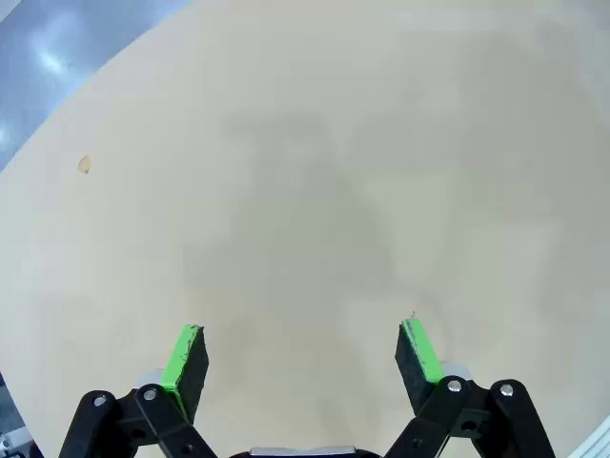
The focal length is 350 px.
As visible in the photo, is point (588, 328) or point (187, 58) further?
point (187, 58)

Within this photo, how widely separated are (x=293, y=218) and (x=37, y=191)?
0.29 metres

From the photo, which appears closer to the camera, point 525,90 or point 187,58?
point 525,90

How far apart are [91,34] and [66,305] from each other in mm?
1808

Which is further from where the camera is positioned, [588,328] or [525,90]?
[525,90]

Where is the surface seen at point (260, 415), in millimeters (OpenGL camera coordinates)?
(-34, -143, -247)

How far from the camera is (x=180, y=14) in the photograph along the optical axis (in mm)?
303

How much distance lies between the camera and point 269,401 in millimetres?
248

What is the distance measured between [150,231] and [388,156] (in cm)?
20.6

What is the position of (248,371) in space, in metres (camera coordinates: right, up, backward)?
(-0.043, -0.106, -0.252)

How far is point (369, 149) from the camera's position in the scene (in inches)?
10.38

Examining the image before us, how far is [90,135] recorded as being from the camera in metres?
0.29

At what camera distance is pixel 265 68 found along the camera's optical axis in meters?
0.28

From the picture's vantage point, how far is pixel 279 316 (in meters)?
0.26

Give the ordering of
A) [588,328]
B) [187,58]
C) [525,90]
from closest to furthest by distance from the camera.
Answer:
1. [588,328]
2. [525,90]
3. [187,58]

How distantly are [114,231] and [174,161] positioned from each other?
8.3 centimetres

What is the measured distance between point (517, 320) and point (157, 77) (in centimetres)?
38.9

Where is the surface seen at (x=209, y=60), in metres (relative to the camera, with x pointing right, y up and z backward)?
(-0.089, 0.164, -0.290)

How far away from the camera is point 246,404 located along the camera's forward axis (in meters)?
0.25

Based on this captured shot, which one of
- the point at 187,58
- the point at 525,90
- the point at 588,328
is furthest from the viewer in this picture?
the point at 187,58

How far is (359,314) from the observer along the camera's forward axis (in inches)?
9.81

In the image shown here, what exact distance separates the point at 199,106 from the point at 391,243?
201 mm

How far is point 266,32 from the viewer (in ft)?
0.94
